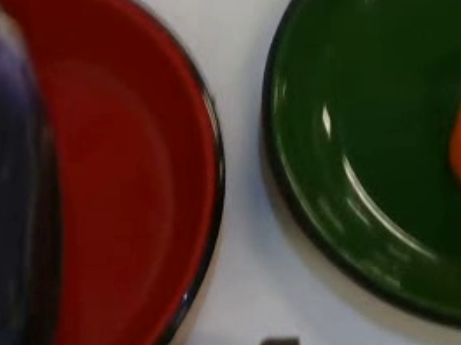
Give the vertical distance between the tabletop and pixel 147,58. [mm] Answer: 26 mm.
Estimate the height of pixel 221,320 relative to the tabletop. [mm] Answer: 0 mm.
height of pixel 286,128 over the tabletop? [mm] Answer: 25 mm.
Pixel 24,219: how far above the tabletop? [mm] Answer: 36 mm.
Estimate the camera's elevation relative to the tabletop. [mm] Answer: 450 mm.
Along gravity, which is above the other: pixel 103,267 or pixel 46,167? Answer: Pixel 46,167.
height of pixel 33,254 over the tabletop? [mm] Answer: 32 mm.
